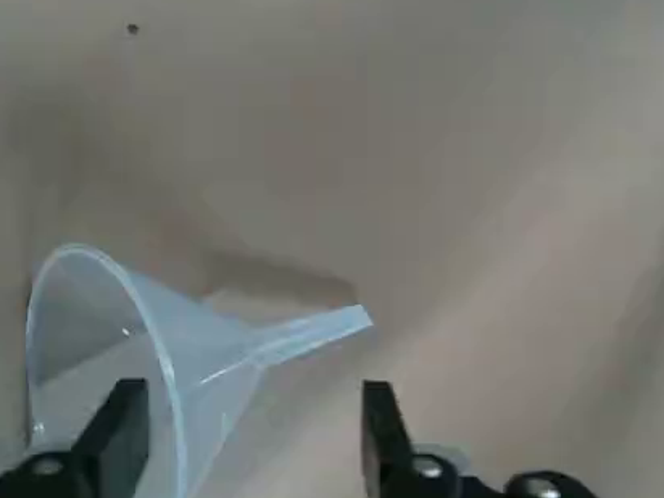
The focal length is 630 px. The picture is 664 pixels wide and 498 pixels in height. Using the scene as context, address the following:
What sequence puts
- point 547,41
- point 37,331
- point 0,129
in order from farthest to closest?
point 547,41 > point 37,331 > point 0,129

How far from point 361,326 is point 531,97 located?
0.432ft

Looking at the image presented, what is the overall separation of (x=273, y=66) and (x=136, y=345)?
4.41 inches

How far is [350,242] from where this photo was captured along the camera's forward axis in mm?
261

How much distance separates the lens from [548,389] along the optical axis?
1.188ft

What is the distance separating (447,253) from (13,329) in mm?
184

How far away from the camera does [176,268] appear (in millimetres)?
224

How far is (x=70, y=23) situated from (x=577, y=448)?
36.6 centimetres

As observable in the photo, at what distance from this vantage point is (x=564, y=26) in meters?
0.291

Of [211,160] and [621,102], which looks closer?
[211,160]

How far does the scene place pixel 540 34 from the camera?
0.933ft

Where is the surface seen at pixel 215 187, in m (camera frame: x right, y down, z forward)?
(-0.042, -0.022, 0.223)

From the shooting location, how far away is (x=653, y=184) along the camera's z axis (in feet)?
1.182

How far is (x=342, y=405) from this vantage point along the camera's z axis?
0.285 m

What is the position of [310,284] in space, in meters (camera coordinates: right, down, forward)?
(-0.009, 0.014, 0.257)

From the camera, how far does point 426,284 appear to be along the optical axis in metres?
0.291

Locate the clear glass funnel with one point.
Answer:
(153,345)

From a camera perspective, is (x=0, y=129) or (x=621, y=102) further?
(x=621, y=102)
